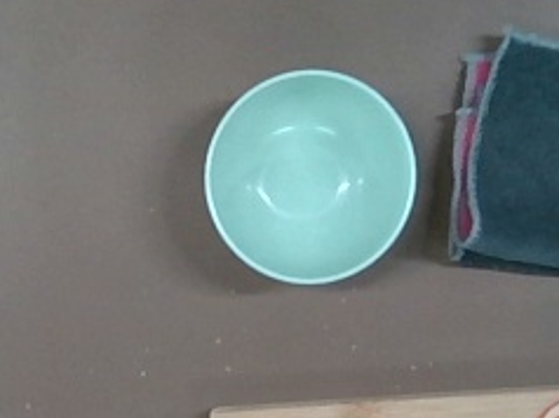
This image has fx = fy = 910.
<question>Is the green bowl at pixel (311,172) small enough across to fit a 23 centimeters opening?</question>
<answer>yes</answer>
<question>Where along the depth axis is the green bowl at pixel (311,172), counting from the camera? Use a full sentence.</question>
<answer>From the viewpoint of this photo, the green bowl at pixel (311,172) is 21.8 inches away.</answer>
